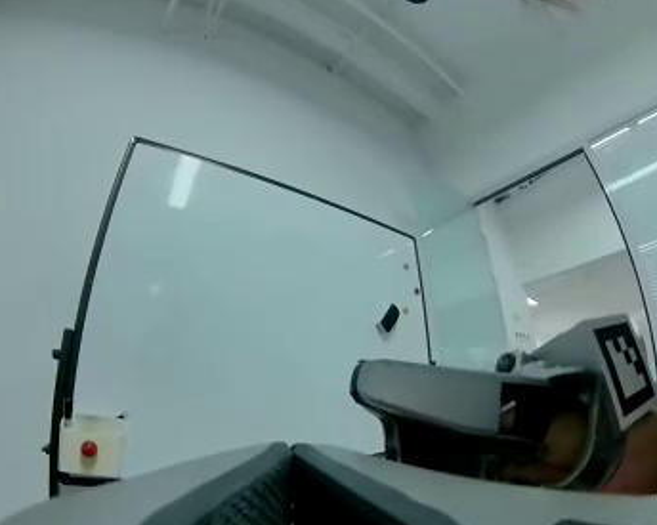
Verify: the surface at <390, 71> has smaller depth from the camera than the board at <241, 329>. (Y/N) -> N.
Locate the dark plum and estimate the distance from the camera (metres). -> The camera can't see the dark plum from here.
